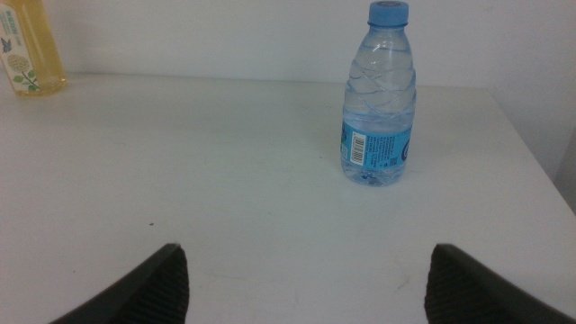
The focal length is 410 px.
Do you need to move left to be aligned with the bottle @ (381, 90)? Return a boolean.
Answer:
false
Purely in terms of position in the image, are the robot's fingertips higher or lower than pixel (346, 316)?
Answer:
higher
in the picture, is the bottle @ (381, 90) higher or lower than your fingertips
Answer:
higher
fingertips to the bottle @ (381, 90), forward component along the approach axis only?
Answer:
around 23.2 centimetres
